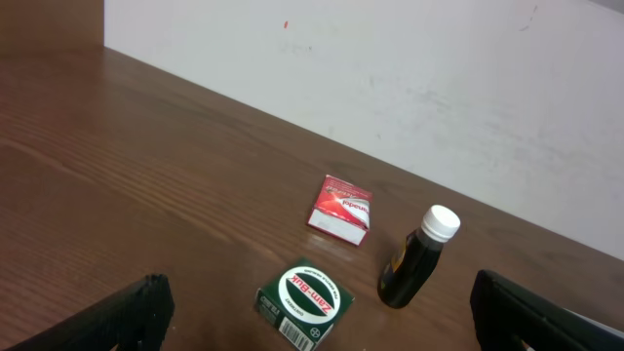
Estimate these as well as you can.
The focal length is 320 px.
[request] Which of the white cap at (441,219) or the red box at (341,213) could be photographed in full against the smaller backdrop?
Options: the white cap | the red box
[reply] the white cap
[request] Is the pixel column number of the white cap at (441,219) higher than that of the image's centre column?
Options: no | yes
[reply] yes
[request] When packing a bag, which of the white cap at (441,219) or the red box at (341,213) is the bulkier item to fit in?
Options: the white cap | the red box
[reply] the red box
